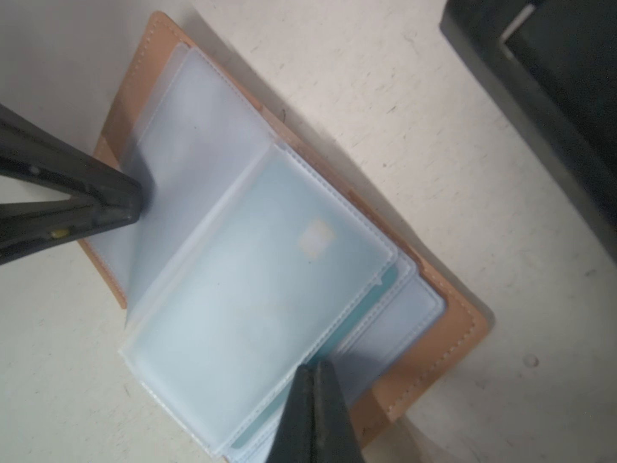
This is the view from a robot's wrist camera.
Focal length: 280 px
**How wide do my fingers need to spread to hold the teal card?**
roughly 0.052 m

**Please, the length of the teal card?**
It comes to about 0.099 m.

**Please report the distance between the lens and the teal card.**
It's roughly 0.099 m from the lens.

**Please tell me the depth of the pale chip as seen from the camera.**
That's 0.093 m.

